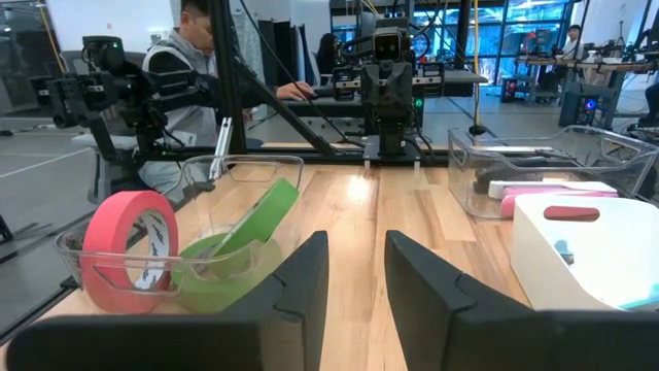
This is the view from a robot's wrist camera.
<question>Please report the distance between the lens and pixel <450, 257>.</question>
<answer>41.4 centimetres</answer>
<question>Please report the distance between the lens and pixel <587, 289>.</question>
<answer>23.2 centimetres</answer>
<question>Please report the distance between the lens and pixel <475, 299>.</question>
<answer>6.2 centimetres</answer>
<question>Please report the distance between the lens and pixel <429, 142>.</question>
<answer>79.7 centimetres</answer>
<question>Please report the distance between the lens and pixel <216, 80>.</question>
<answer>75.8 centimetres</answer>
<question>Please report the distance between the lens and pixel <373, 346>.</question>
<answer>29.1 centimetres</answer>
